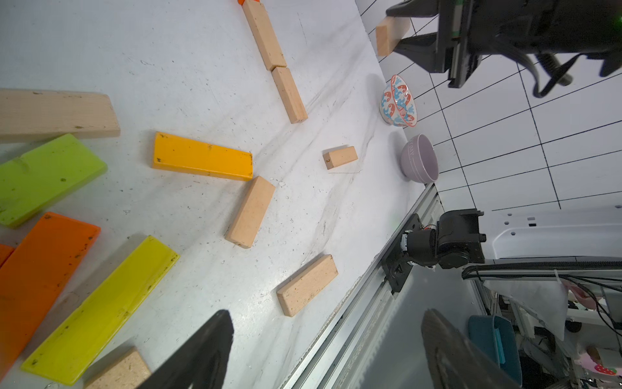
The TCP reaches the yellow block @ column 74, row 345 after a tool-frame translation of 15.7cm left, 5.4cm down and 2.2cm forward.
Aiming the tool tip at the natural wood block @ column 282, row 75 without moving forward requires 5.7cm left and 9.1cm up.
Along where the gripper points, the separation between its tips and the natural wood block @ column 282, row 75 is 29.4cm.
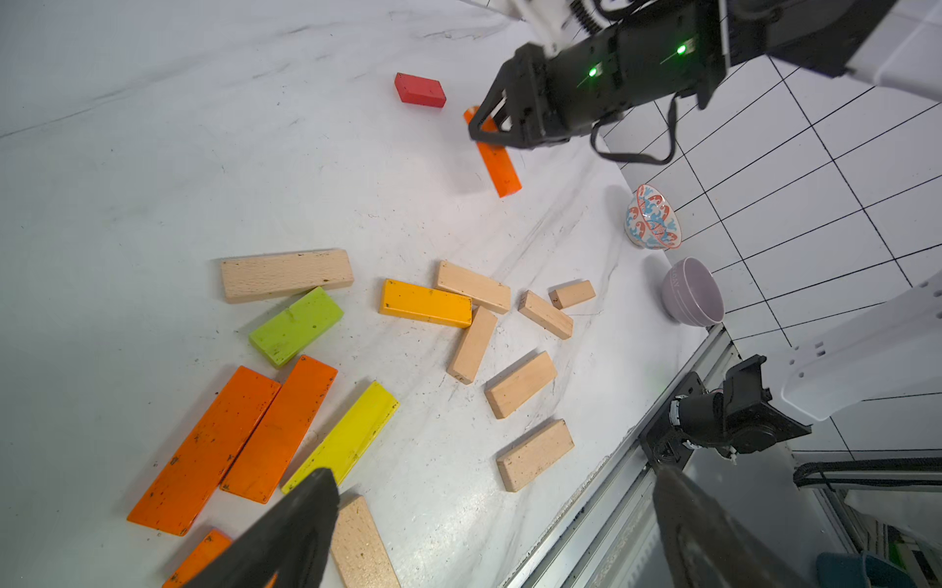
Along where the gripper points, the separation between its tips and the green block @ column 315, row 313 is 16.6cm.
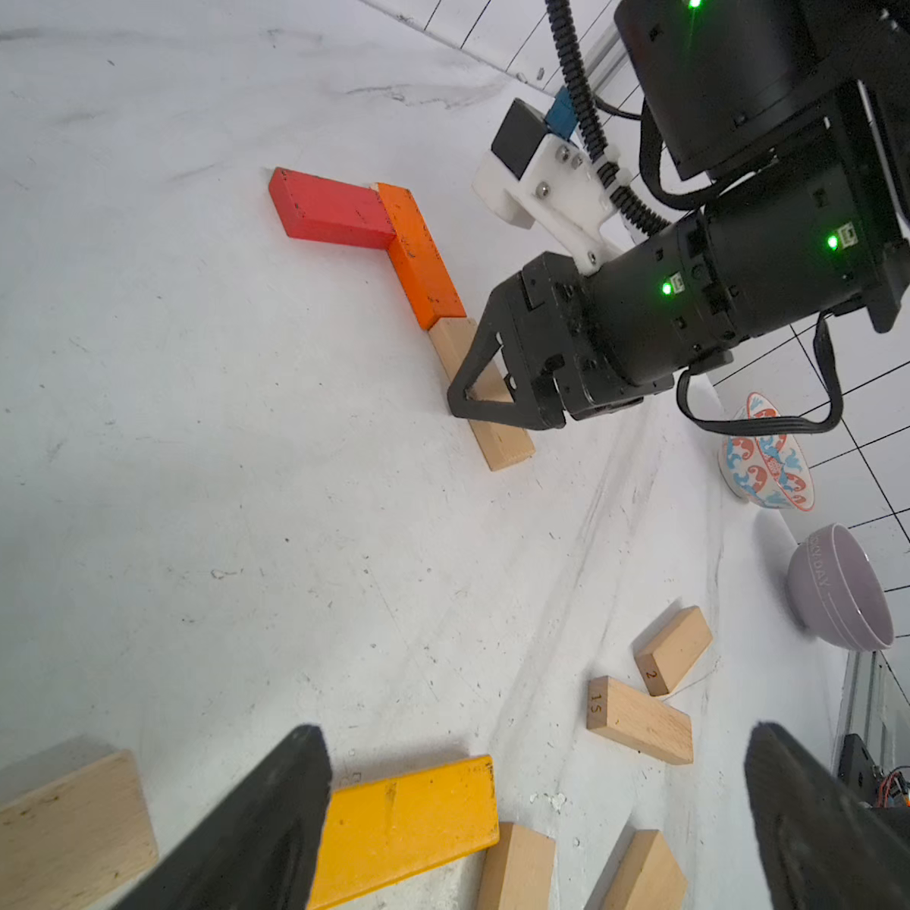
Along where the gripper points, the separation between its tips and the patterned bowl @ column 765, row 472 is 35.5cm.
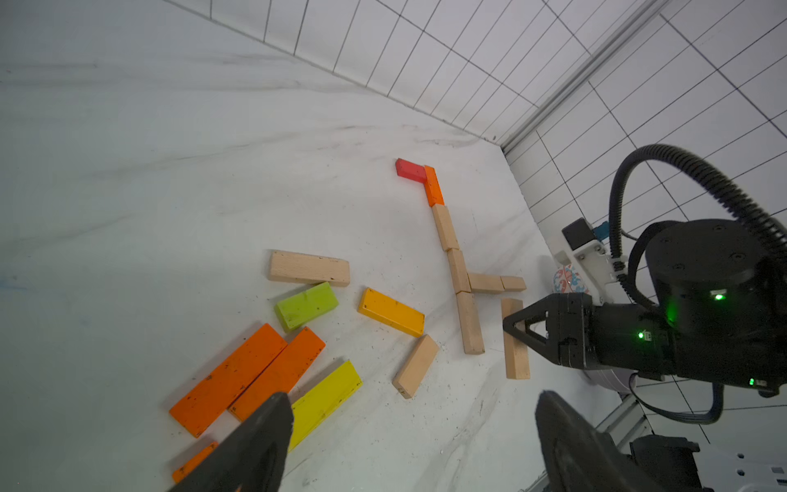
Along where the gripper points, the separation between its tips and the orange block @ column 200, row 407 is 7.8cm.
